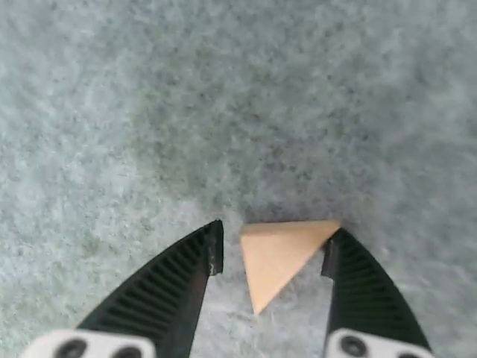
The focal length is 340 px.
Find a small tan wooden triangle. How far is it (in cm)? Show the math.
Pixel: (277, 249)
Opposite edges: (251, 224), (299, 269)
Apparent size = √((299 − 251)² + (269 − 224)²) = 66 px
True size ≈ 2.1 cm
Distance = focal length × true size ÷ apparent size = 340 × 2.1 ÷ 66 = 10.8 cm
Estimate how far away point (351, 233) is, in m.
0.111
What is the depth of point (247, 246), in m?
0.111
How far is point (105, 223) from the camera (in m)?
0.136
